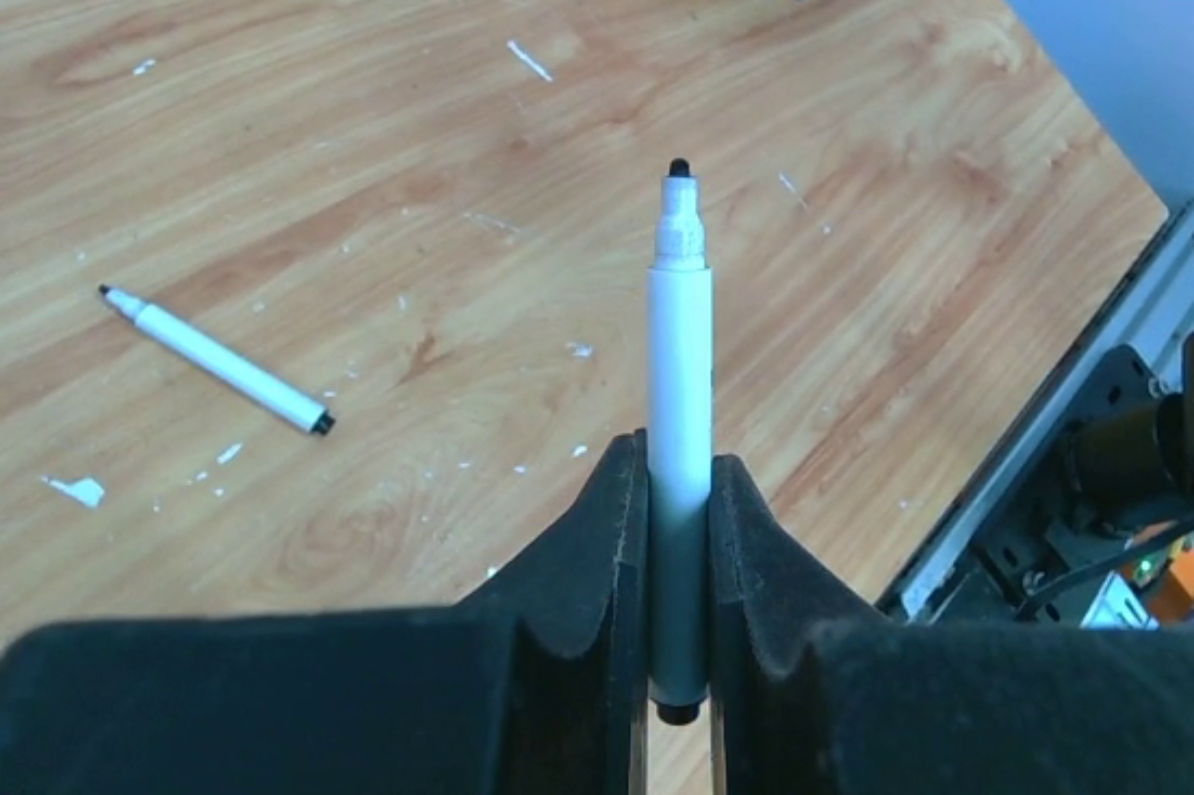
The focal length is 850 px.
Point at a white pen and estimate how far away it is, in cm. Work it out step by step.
Position in the image: (150, 319)
Edge pixels: (101, 290), (329, 427)
Size in the image = √((329 − 101)² + (427 − 290)²) = 266 px
Actual size ≈ 8.6 cm
Depth = focal length × actual size / size in the image = 850 × 8.6 / 266 = 27.5 cm
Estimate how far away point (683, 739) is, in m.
0.320
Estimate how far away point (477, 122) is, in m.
0.371
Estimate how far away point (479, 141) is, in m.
0.368
